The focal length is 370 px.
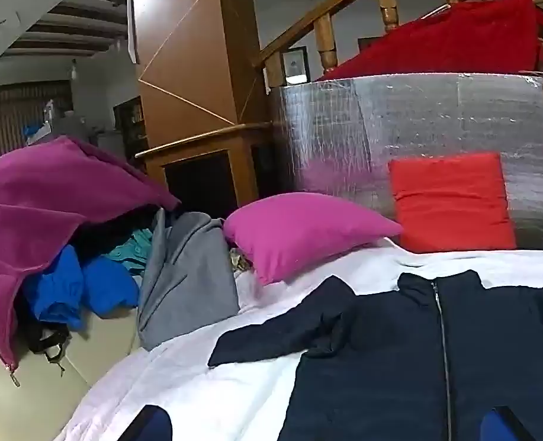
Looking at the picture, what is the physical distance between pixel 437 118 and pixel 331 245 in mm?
686

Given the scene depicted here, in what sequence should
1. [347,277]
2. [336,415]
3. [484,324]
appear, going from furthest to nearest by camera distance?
[347,277]
[484,324]
[336,415]

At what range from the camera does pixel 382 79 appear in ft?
3.87

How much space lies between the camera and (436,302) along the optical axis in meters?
0.65

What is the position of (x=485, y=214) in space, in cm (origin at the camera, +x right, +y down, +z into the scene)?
(67.5, -4.8, 102.1)

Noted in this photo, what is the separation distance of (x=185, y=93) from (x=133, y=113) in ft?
13.73

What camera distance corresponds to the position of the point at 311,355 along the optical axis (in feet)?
1.88

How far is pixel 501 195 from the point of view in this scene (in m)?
1.05

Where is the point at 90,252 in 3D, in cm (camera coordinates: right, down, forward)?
(-44.0, 5.5, 80.6)

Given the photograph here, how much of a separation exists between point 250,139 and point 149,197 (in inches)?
16.90

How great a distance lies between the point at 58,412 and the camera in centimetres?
53.5

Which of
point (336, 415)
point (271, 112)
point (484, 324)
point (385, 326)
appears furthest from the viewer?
point (271, 112)

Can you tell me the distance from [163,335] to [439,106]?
1.13 metres

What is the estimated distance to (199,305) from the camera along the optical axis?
85.0 cm

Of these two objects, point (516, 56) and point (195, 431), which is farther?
point (516, 56)

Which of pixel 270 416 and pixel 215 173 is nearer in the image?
pixel 270 416

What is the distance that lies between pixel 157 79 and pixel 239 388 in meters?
1.12

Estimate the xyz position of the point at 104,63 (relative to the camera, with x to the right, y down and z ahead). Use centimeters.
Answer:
(-252.8, -247.0, 471.8)

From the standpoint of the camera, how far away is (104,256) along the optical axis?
2.784 feet

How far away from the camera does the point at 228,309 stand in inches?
34.05

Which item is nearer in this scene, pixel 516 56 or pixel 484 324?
pixel 484 324

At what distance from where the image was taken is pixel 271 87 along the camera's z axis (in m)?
1.38

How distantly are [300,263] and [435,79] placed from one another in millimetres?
837
